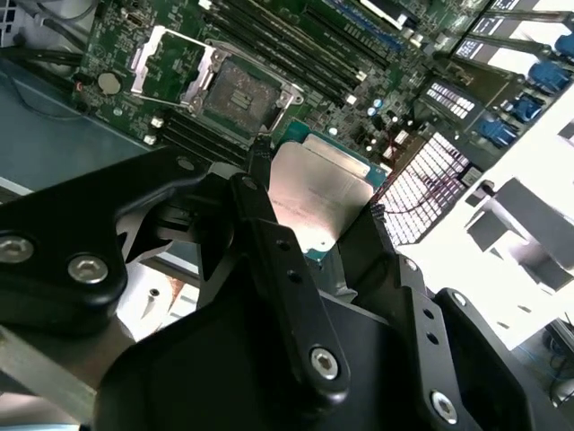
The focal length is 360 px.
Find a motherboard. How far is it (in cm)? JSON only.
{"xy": [202, 76], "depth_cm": 32.2}
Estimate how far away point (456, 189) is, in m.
0.242
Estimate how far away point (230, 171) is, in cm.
12.3
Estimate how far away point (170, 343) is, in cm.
6.1
